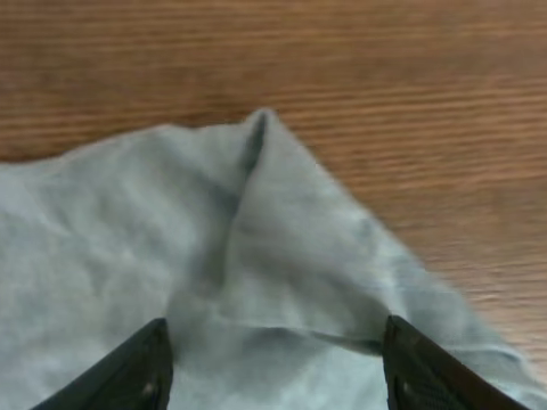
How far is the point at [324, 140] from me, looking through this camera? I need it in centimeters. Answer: Estimated at 11 centimeters.
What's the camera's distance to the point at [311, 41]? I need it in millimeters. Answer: That's 105 millimeters.
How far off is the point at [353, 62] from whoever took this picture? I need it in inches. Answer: I'd estimate 4 inches.
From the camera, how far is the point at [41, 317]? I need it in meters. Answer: Depth: 0.10 meters.
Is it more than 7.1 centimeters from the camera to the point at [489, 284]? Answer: Yes
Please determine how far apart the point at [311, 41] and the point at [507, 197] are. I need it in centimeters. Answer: Around 8 centimeters.
